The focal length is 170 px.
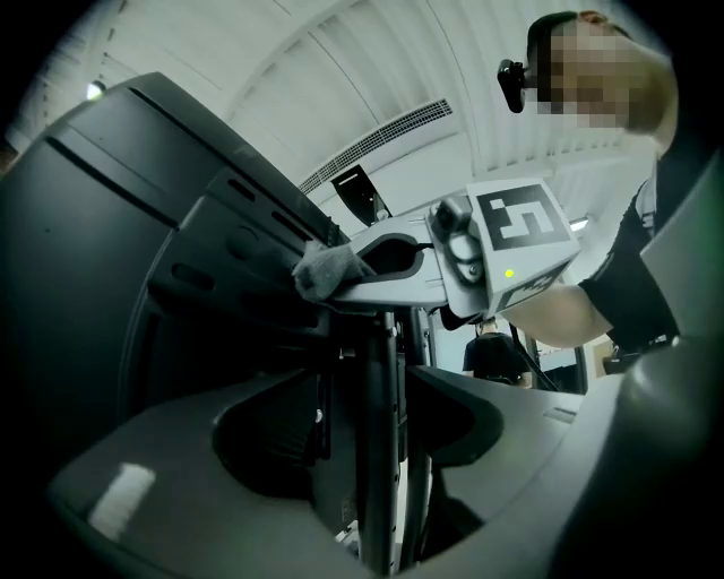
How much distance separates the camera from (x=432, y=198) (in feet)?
4.510

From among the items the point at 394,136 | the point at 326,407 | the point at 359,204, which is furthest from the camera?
the point at 394,136

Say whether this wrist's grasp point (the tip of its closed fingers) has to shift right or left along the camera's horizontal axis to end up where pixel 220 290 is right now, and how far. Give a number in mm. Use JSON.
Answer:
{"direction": "left", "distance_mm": 109}

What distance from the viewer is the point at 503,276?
0.264ft

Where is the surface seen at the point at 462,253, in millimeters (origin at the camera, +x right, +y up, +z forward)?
(72, 23, 111)

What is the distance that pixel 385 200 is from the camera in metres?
1.434

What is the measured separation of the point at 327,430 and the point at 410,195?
1.609 meters

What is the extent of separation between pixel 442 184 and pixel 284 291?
5.196 ft

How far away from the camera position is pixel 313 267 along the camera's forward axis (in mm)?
110

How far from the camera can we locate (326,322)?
0.188m

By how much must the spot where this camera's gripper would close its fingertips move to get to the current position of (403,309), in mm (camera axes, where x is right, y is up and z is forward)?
(27, 35, 28)

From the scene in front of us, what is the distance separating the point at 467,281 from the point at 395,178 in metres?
1.428

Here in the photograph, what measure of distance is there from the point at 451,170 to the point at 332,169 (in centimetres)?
94.8

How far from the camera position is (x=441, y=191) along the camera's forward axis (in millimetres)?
1302

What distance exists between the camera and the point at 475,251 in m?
0.108

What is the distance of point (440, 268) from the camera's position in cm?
12.5

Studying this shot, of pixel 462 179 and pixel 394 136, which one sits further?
pixel 462 179

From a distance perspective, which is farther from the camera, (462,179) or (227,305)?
(462,179)

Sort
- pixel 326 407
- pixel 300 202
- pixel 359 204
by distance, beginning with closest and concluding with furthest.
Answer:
pixel 326 407 < pixel 300 202 < pixel 359 204

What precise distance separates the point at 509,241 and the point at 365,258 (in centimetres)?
11.4

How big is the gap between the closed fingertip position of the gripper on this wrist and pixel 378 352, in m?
0.087

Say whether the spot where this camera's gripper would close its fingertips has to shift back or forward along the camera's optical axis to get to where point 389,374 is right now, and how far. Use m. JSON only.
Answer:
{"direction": "forward", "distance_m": 0.076}

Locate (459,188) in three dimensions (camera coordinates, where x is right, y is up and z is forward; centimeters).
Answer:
(85.7, 85.3, 124.4)

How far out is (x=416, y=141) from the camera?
954 mm

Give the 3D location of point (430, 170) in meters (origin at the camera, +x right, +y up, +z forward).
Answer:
(0.546, 0.915, 1.139)

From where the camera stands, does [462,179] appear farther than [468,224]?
Yes

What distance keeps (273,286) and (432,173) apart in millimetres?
1505
